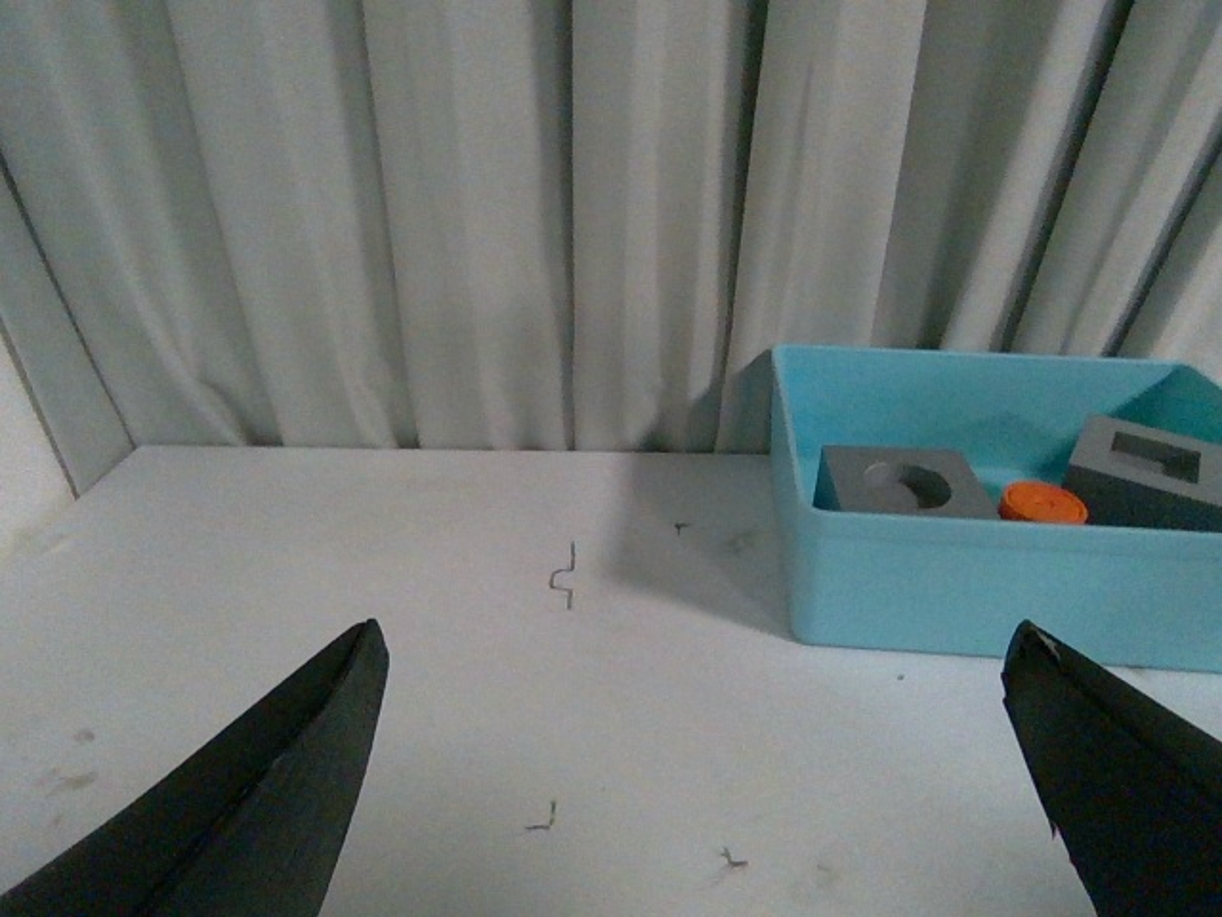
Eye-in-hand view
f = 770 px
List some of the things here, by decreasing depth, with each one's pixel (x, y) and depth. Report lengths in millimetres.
- gray curtain: [508, 224]; 547 mm
- gray block: [877, 480]; 480 mm
- orange cylinder: [1026, 501]; 477 mm
- gray block: [1125, 472]; 469 mm
- blue plastic bin: [877, 581]; 423 mm

